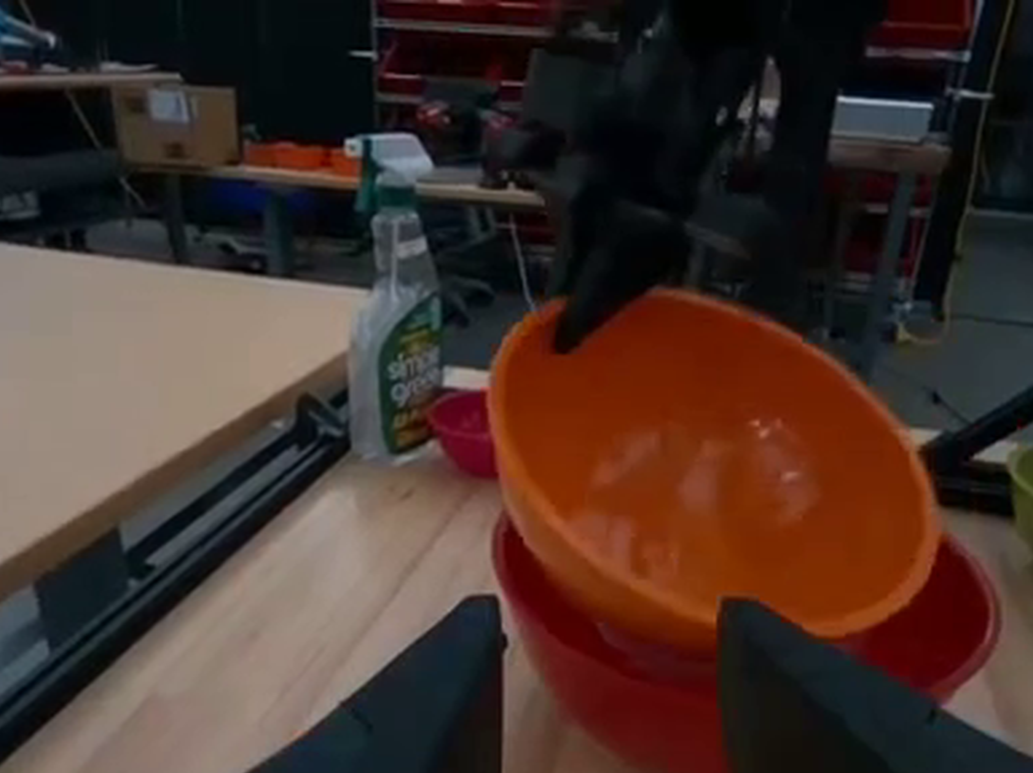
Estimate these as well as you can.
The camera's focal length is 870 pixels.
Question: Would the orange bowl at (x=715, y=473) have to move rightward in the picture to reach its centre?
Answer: No

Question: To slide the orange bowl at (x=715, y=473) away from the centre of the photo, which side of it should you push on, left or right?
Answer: Left

